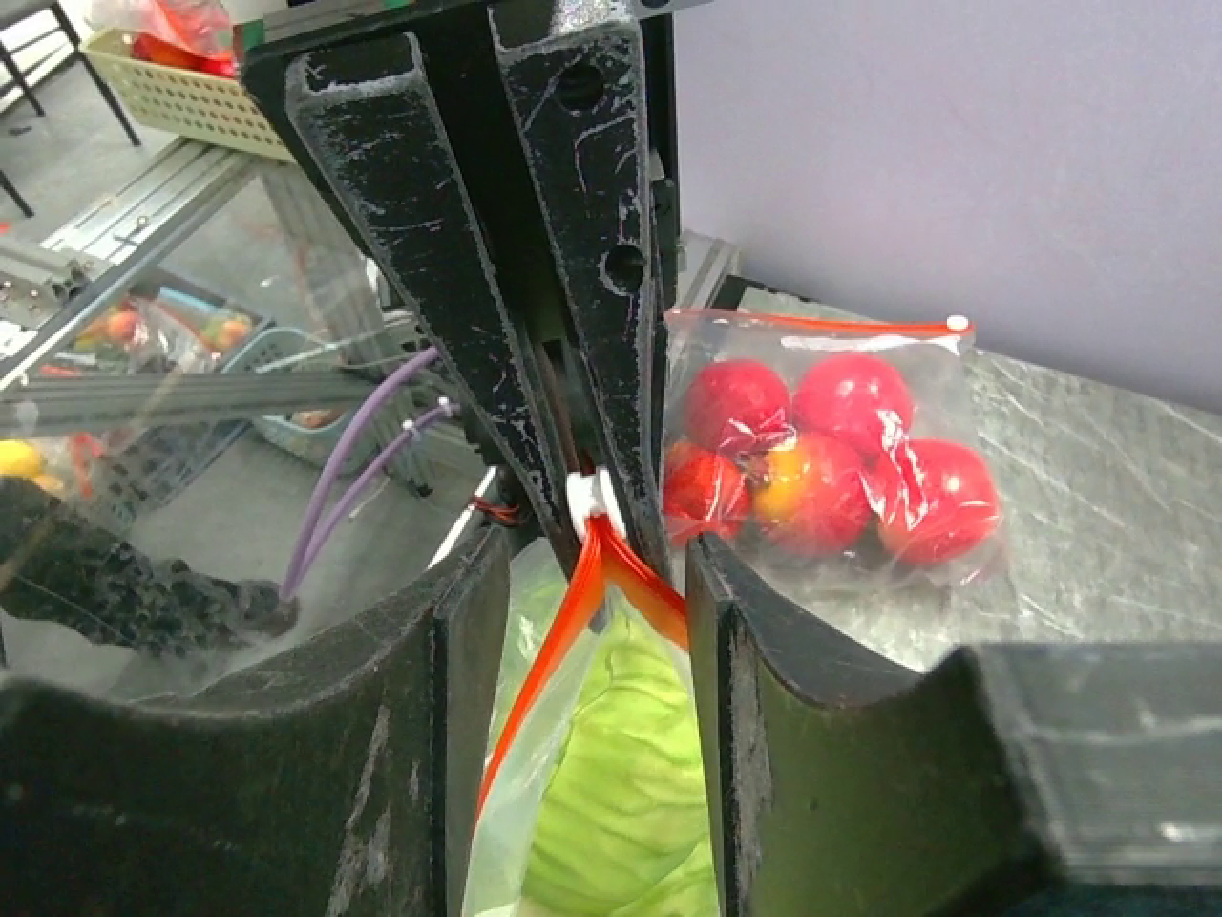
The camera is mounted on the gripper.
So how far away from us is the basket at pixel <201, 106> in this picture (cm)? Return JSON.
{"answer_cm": 71.7}
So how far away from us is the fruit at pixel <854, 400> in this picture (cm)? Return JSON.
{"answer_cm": 48.8}
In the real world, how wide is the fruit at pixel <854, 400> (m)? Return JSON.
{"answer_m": 0.077}
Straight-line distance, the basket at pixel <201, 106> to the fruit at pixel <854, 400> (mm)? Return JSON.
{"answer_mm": 674}
